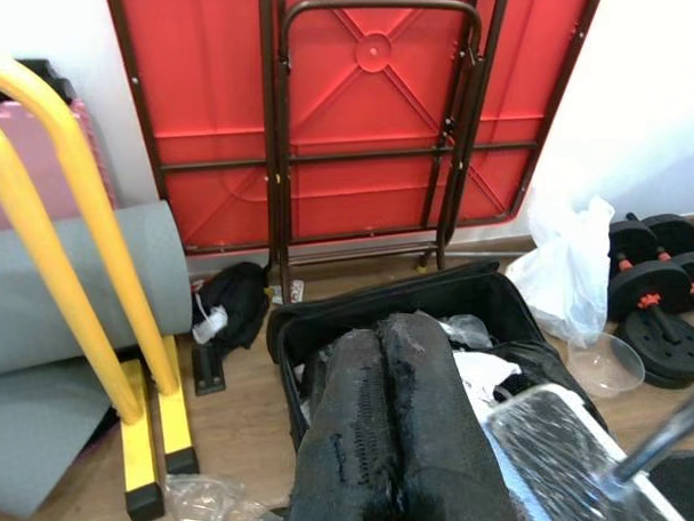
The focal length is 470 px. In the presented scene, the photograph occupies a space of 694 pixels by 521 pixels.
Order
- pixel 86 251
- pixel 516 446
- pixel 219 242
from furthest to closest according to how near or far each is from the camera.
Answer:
pixel 219 242, pixel 86 251, pixel 516 446

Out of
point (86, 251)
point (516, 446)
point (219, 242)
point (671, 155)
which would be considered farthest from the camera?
point (671, 155)

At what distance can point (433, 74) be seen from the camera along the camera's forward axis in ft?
2.937

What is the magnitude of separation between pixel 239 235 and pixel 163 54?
1.314 feet

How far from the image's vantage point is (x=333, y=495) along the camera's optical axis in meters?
0.064

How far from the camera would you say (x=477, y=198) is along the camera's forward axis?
1143 millimetres

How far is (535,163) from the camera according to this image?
3.620 feet

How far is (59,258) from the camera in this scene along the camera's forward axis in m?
0.639

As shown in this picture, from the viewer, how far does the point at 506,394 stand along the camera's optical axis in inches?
31.69

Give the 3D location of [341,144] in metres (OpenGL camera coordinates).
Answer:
(-0.009, 0.238, -0.948)

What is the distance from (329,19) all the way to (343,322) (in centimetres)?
53.0

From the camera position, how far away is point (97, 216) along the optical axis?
0.654m

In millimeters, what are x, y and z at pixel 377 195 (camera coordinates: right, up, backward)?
(71, 148, -1059)

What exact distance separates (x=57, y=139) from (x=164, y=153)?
307 mm

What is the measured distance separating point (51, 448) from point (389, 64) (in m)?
0.909

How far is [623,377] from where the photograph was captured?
3.558 ft

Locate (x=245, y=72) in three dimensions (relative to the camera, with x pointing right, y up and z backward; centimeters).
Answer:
(-17.6, 33.0, -81.4)

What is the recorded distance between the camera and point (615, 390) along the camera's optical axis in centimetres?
106.3

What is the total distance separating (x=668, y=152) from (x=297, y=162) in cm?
109.3

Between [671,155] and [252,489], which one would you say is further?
[671,155]

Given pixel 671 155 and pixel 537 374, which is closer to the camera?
pixel 537 374

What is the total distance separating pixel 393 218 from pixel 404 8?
1.518 feet
